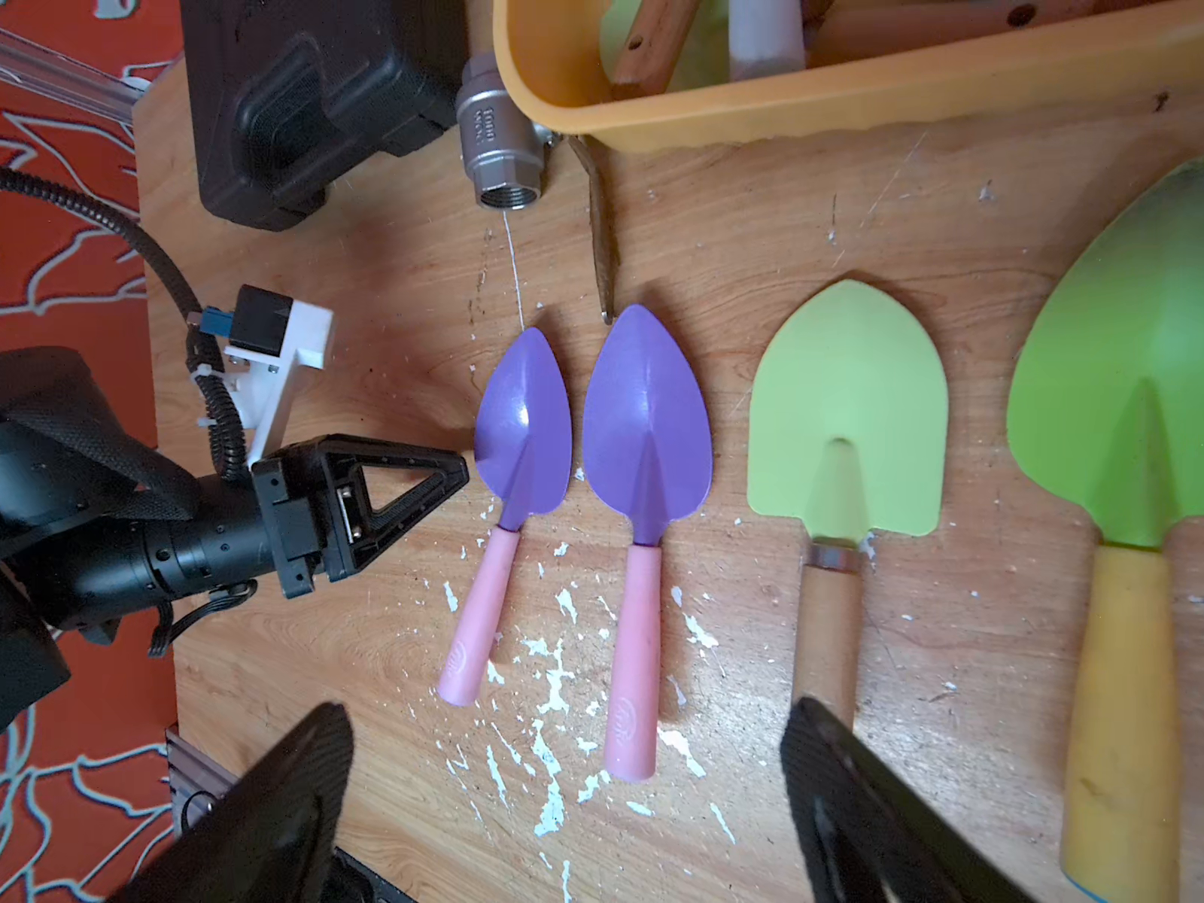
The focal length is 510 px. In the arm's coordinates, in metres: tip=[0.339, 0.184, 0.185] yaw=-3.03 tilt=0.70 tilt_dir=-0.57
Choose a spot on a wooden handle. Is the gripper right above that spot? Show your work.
Wooden handle: at (646, 32)
Going straight down, the gripper lands at: (770, 544)
Gap right in the image ≈ -0.038 m
Gap up in the image ≈ 0.196 m
Image right, in the arm's axes = (cos(yaw), sin(yaw)) = (cos(-3.03), sin(-3.03)) = (-0.994, -0.111)
Image up, in the arm's axes = (-sin(yaw), cos(yaw)) = (0.111, -0.994)
Move = gap right * image right + gap up * image up = -0.038 * (-0.994, -0.111) + 0.196 * (0.111, -0.994) = (0.060, -0.191) m
Goal = tip + move = (0.339, 0.184) + (0.060, -0.191) = (0.399, -0.007) m
Distance to move = sqrt(0.060^2 + (-0.191)^2) = 0.200 m
Lined up (within 0.02 m)? 0.200 >= 0.02, so no
